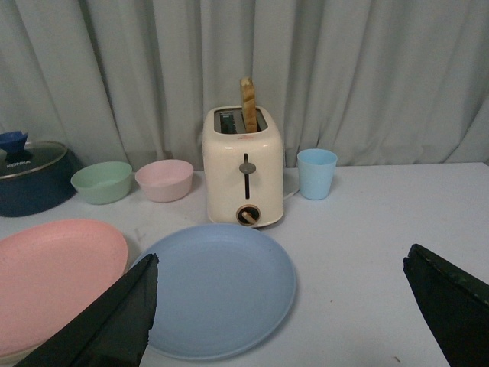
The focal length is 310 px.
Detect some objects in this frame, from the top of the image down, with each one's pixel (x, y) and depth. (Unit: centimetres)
1. gray curtain: [364, 82]; 60.7 cm
2. light blue cup: [316, 167]; 56.1 cm
3. cream toaster: [244, 171]; 43.4 cm
4. dark blue pot: [36, 179]; 56.4 cm
5. pink bowl: [166, 180]; 67.8 cm
6. green bowl: [104, 183]; 67.6 cm
7. pink plate: [50, 273]; 44.5 cm
8. blue plate: [222, 289]; 41.3 cm

